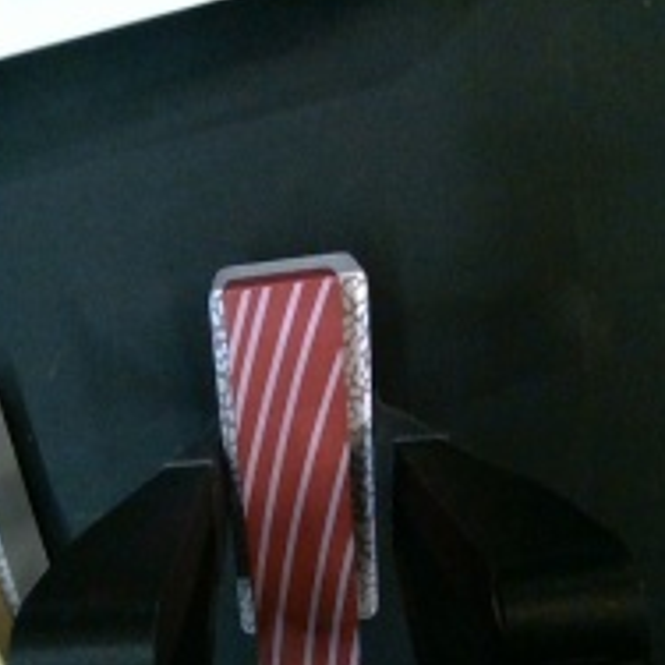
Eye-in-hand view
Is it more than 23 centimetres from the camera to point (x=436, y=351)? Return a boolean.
false

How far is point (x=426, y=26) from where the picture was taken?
It's about 13.7 centimetres away.

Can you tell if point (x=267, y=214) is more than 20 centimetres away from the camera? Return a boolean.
false

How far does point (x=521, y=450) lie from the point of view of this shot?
About 16.2 centimetres.

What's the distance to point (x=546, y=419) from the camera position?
I'd say 16.0 centimetres.

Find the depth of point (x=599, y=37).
About 14.2 centimetres from the camera.

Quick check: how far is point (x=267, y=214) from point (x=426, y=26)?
Close to 5.1 centimetres.

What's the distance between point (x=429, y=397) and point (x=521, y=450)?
Roughly 3.0 centimetres in a straight line.

